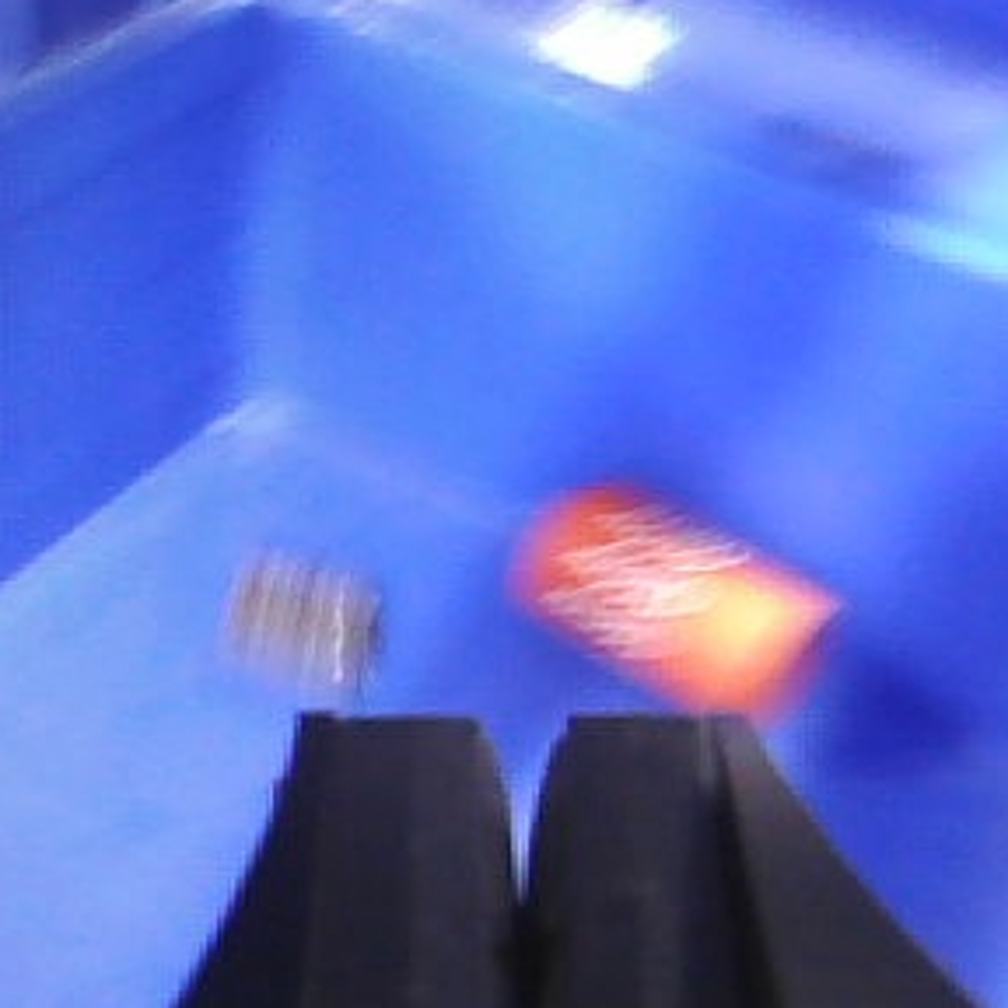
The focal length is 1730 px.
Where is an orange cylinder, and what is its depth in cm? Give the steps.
Location: (698, 614)
Endpoints: (527, 532), (806, 671)
Span in pixels = √((806 - 527)² + (671 - 532)²) = 312 px
Actual span ≈ 10.2 cm
Distance = focal length · actual span / span in pixels = 1730 · 10.2 / 312 = 56.6 cm
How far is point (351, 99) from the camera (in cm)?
53.9
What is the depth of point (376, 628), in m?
0.521
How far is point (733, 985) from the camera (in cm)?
9.0
